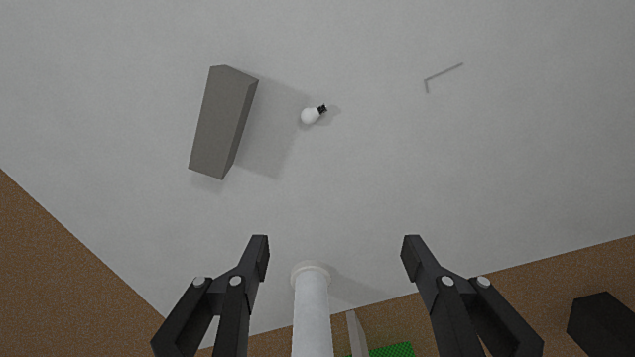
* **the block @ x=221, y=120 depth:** 31.1 centimetres.
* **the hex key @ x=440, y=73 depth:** 35.1 centimetres.
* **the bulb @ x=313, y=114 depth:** 35.2 centimetres.
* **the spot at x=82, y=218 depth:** 44.4 centimetres.
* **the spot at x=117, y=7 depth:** 30.2 centimetres.
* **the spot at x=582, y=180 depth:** 45.1 centimetres.
